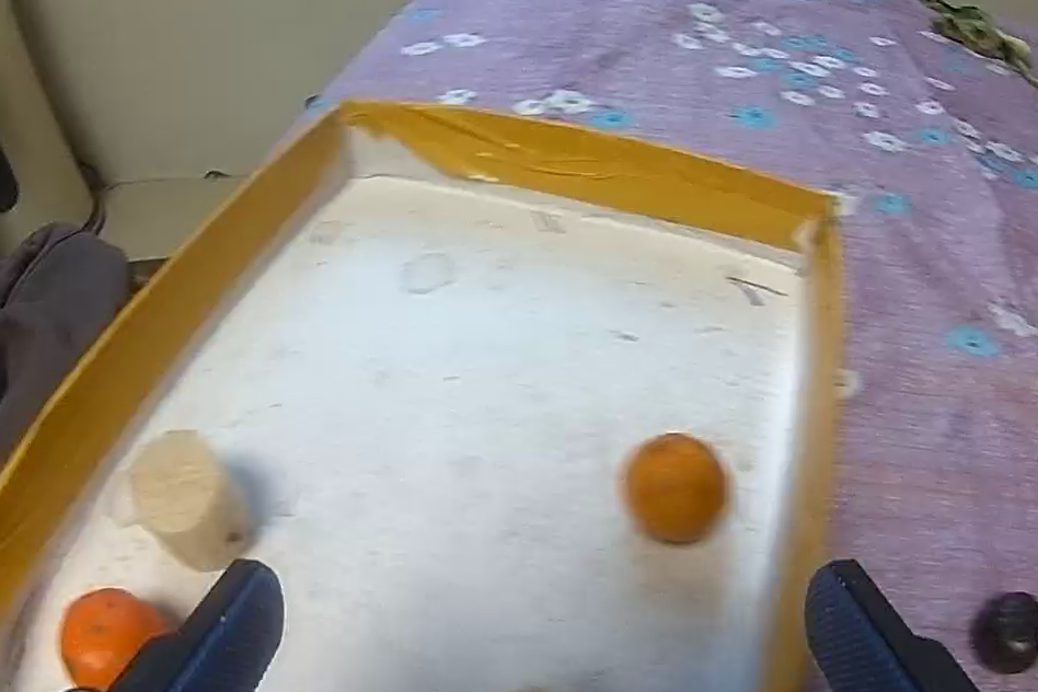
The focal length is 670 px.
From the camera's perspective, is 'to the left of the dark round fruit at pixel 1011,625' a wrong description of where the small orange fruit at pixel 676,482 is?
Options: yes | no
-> no
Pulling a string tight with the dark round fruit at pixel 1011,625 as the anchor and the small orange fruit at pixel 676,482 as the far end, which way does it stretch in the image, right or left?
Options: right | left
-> left
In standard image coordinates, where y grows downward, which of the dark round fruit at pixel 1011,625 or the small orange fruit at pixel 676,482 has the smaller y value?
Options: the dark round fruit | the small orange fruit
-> the small orange fruit
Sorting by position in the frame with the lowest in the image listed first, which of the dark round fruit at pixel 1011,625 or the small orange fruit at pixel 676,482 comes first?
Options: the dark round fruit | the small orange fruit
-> the dark round fruit
